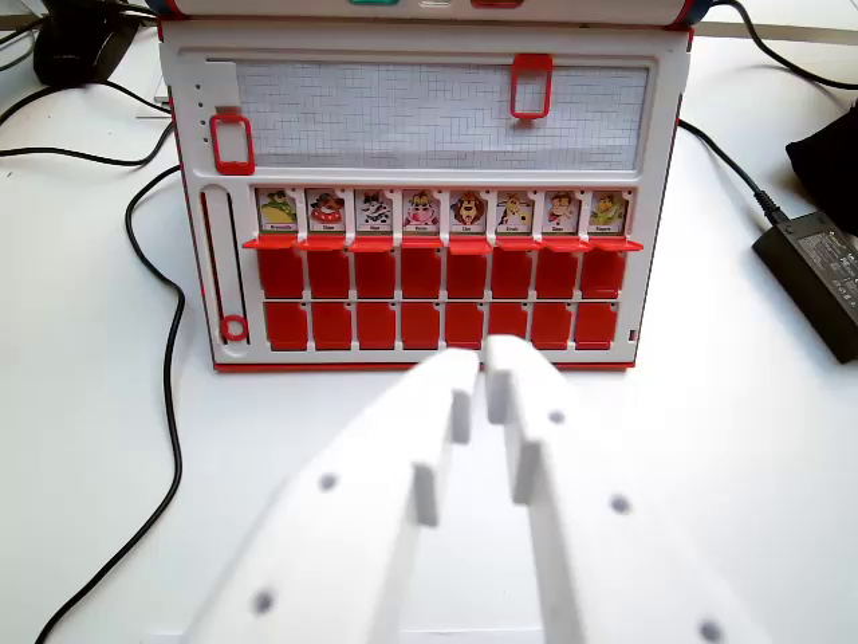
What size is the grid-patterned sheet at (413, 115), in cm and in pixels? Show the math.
Actual size ≈ 24.2 cm
Endpoints: (246, 114), (639, 118)
Apparent size = √((639 − 246)² + (118 − 114)²) = 393 px
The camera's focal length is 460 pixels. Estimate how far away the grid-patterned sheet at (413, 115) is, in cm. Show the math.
Depth = focal length × actual size ÷ apparent size = 460 × 24.2 ÷ 393 = 28.3 cm
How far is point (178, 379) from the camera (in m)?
0.337
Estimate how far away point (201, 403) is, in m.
0.329
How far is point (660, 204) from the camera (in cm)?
30.5
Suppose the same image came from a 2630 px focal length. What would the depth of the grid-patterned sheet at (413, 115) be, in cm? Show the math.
Depth = focal length × actual size ÷ apparent size = 2630 × 24.2 ÷ 393 = 161.9 cm
